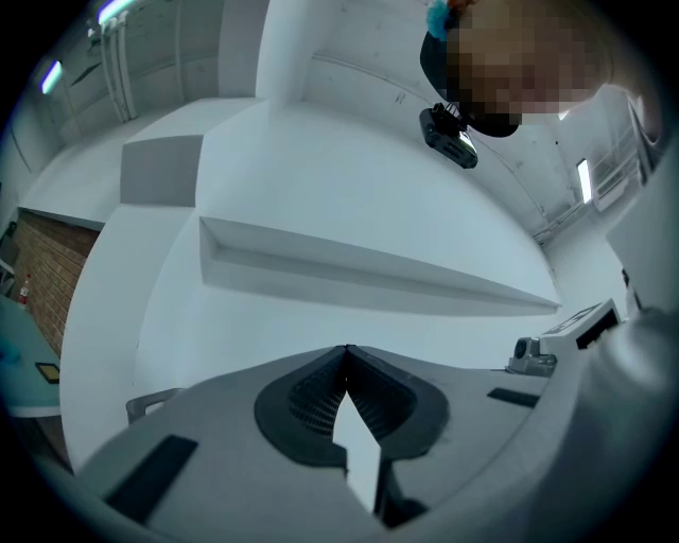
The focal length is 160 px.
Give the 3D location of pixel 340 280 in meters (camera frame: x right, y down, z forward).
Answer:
(-0.004, 0.042, 0.582)

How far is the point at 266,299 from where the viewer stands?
47.9 centimetres

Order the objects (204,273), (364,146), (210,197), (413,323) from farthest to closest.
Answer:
1. (364,146)
2. (413,323)
3. (204,273)
4. (210,197)

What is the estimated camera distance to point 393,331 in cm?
55.7

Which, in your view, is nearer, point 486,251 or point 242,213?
point 242,213

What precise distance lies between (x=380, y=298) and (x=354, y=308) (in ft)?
0.374

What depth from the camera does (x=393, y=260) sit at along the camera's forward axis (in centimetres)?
52.9

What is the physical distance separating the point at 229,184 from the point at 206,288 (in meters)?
0.342

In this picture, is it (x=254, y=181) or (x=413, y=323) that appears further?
(x=413, y=323)

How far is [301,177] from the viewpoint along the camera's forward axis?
1.620ft

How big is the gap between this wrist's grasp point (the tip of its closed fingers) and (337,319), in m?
0.426

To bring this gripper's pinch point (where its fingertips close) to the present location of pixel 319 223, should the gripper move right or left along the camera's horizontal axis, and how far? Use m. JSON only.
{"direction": "left", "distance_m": 0.070}

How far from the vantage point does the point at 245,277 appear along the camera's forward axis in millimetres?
485

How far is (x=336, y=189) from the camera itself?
0.521 m

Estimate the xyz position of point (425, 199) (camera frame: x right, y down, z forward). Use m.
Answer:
(0.388, -0.317, 0.651)

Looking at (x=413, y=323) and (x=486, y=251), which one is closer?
(x=413, y=323)

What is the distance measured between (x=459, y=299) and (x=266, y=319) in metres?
0.906

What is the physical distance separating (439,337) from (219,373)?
0.817m

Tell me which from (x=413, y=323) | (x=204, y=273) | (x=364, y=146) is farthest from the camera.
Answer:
(x=364, y=146)

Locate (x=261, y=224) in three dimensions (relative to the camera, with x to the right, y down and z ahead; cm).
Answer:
(-21.7, -12.2, 40.3)

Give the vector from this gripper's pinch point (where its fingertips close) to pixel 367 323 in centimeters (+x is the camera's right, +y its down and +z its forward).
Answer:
(8.5, 14.0, 43.3)

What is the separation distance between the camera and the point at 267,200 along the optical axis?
0.438 m

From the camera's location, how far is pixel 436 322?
0.630 meters

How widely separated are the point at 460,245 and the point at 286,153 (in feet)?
2.721

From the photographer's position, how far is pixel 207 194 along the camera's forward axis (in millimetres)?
363

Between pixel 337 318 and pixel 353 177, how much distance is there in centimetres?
52.1

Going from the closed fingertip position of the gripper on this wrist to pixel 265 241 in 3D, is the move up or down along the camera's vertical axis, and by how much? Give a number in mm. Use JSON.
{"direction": "up", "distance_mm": 139}
